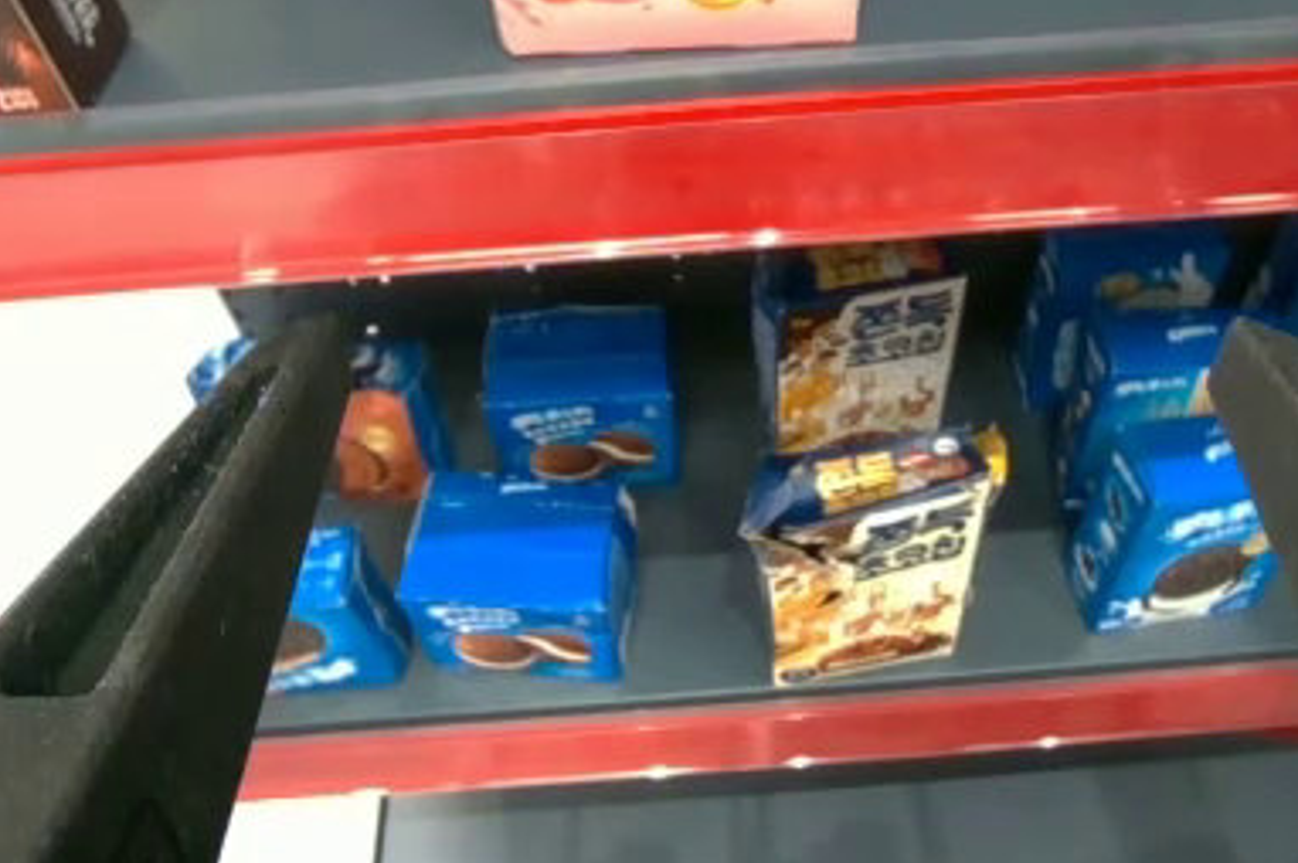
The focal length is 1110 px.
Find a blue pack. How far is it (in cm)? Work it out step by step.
Location: (514, 586)
Edges: (510, 669), (525, 479)
Apparent span = sqrt((525 - 510)^2 + (669 - 479)^2) = 191 px
Real span ≈ 10.3 cm
Distance from the camera = focal length * real span / apparent span = 1110 * 10.3 / 191 = 59.9 cm
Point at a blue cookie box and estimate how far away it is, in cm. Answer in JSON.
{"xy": [1173, 507], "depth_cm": 52.6}
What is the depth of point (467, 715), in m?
0.598
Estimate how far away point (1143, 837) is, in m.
0.938
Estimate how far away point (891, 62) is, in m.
0.285
